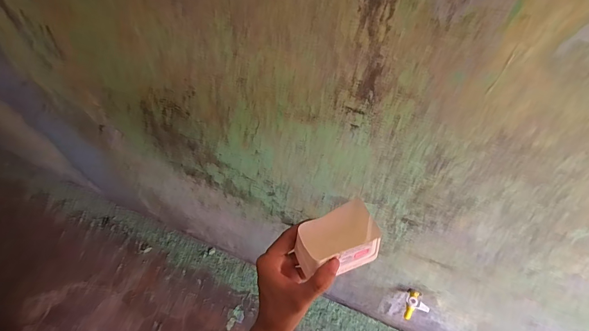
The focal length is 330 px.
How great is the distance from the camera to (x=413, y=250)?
0.851 metres

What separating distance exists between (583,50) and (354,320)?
133.1 cm

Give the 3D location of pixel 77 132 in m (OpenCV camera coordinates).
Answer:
(-0.776, -0.119, 1.169)

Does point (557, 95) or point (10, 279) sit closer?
point (557, 95)

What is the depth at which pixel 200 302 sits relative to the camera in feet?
4.767

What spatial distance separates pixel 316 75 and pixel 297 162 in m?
0.261

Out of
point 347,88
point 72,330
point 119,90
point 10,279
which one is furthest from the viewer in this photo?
point 10,279

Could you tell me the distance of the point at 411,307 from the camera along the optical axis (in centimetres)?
100.2

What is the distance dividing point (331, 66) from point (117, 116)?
0.705 m

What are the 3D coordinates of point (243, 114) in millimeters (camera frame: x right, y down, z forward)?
(-110, -111, 708)

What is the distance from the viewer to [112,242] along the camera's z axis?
5.204ft

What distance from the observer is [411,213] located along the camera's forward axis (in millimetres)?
734

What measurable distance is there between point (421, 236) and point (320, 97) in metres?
0.439

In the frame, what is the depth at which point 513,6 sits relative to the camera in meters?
0.365

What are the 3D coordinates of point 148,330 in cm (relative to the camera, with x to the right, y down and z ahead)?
(-61.6, 69.5, 137.8)

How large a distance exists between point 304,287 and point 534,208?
47.2 centimetres

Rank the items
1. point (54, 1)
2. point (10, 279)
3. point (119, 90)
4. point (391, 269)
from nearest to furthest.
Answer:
point (54, 1), point (119, 90), point (391, 269), point (10, 279)

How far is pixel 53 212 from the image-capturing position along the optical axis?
1.638m

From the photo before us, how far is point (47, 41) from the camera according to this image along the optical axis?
79.6cm

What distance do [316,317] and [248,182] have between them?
81.0 centimetres

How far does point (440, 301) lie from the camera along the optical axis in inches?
39.87

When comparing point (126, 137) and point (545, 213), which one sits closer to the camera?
point (545, 213)

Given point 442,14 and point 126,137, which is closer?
point 442,14
